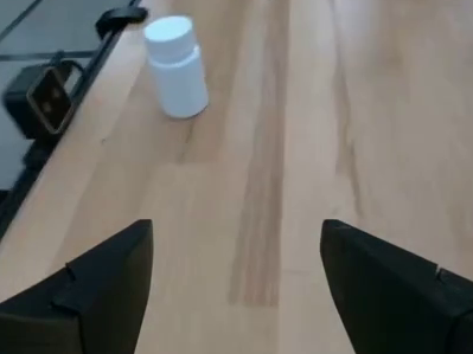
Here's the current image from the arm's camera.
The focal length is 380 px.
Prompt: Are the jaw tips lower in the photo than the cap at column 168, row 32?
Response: Yes.

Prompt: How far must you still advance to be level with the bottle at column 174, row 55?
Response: ~7.6 inches.

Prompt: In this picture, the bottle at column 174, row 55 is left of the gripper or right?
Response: Left.

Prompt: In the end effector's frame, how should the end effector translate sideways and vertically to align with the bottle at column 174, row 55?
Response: 1.1 inches left / 1.4 inches up.

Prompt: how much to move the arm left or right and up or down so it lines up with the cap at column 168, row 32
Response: 1.2 inches left / 2.0 inches up.

